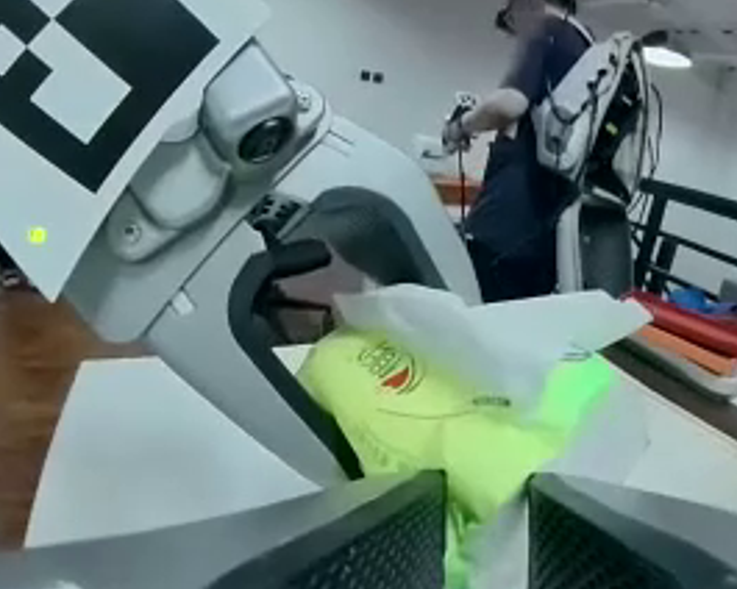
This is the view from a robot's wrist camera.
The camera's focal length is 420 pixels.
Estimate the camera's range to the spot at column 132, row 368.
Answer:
The depth is 17.0 in.
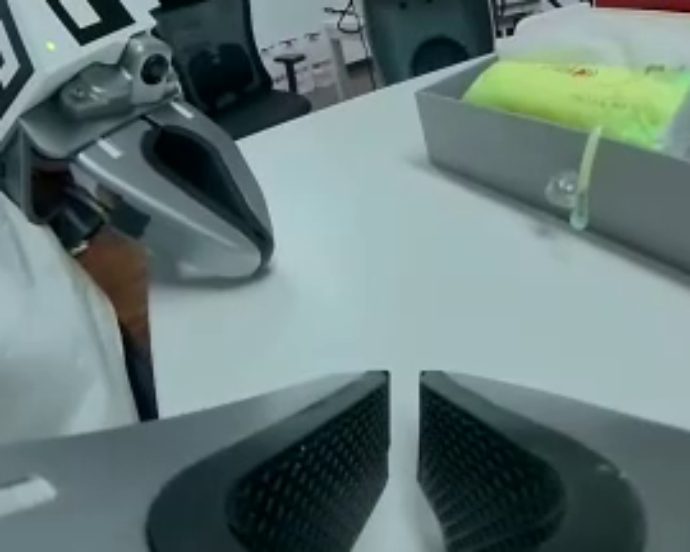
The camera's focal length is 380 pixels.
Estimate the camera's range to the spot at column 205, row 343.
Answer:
The depth is 7.8 in.
